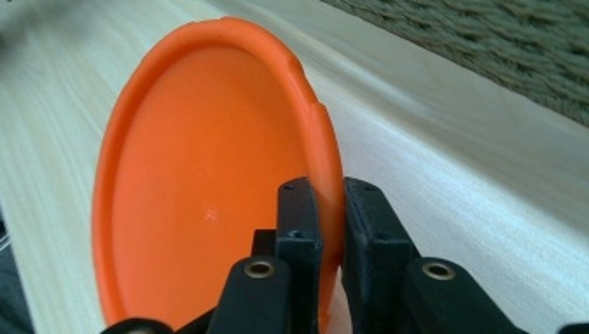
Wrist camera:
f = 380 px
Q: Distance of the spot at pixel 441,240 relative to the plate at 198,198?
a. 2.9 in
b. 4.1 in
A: b.
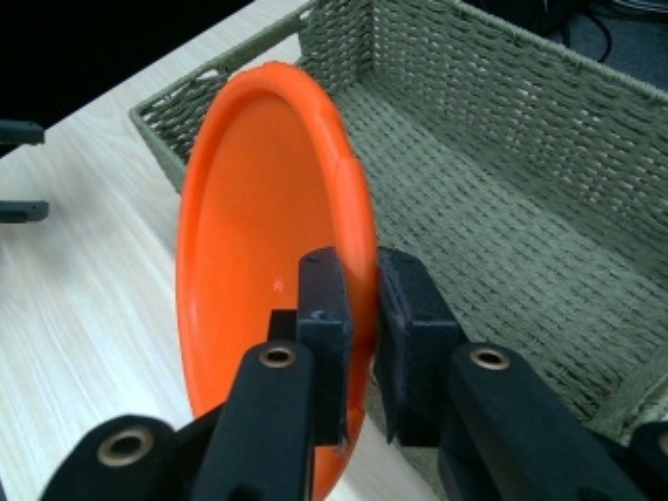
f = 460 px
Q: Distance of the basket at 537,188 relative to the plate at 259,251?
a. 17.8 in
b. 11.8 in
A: b.
